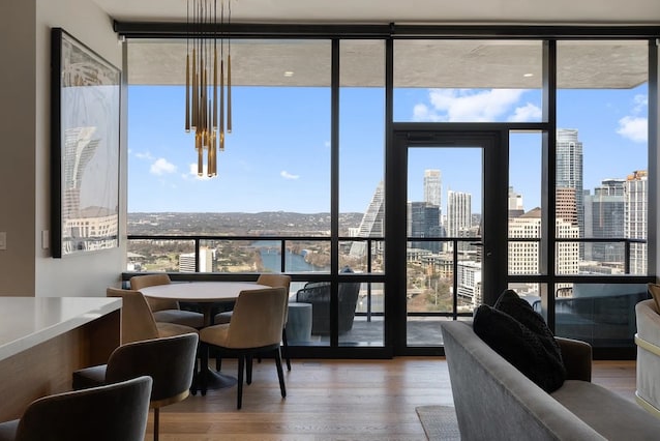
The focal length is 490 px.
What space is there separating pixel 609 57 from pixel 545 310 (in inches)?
98.5

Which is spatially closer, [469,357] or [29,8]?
[469,357]

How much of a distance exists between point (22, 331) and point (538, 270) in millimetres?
4288

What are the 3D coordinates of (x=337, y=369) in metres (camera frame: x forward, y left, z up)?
(4.22, -0.07, -1.27)

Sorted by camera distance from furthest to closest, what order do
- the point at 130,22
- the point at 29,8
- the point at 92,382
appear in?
the point at 130,22 → the point at 29,8 → the point at 92,382

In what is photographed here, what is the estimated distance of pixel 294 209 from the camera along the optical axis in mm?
4762

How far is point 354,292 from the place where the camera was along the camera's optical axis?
4622 mm

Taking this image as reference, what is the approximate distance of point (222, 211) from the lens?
479cm

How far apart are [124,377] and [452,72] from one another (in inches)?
162

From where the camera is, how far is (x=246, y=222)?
479cm

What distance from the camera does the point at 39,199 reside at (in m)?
3.31

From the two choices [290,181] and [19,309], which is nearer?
[19,309]

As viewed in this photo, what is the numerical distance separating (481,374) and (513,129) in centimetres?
330

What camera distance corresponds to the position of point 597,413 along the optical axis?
2.09 metres

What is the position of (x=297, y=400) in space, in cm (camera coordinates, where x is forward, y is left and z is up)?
(346, 23, -126)

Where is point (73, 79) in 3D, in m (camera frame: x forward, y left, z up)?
(3.58, 1.86, 1.03)

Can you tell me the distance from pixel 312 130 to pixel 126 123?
1763 millimetres

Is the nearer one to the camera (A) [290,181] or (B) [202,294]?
(B) [202,294]

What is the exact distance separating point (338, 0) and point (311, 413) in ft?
10.4

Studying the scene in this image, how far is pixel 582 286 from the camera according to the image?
4.64 metres

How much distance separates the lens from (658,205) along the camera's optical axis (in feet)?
14.9

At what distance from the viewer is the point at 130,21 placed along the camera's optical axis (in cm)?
442

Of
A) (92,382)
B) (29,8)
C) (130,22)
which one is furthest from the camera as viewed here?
(130,22)
